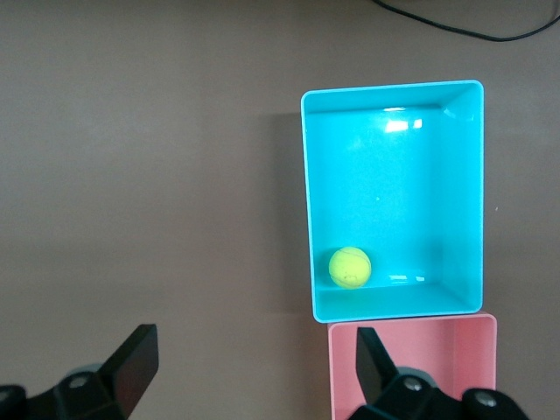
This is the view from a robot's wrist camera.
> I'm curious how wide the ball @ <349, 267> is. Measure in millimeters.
About 65 mm, judging by the image.
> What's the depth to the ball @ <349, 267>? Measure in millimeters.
It's 511 mm away.
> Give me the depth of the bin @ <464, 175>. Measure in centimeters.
Its depth is about 49 cm.
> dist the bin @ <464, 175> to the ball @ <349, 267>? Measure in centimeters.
Just about 22 cm.
